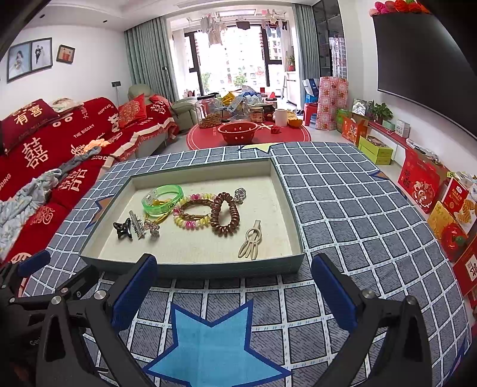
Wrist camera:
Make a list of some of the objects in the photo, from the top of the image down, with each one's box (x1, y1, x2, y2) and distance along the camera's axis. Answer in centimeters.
- green cardboard box: [336, 109, 351, 133]; 188.9 cm
- red gift box: [342, 114, 369, 147]; 170.8 cm
- red plastic basket: [217, 121, 258, 145]; 71.9 cm
- green cardboard box: [358, 136, 393, 165]; 130.2 cm
- green plastic bracelet: [142, 185, 183, 216]; 29.1 cm
- silver hair clip: [234, 188, 246, 204]; 29.3 cm
- brown coil hair tie: [210, 192, 240, 236]; 23.3 cm
- colorful beaded bracelet: [173, 194, 216, 230]; 25.1 cm
- silver hair clip: [129, 210, 145, 239]; 25.0 cm
- black hair claw clip: [113, 218, 132, 239]; 24.1 cm
- silver hair clip: [144, 219, 160, 238]; 24.1 cm
- beige hair clip: [238, 220, 262, 260]; 22.7 cm

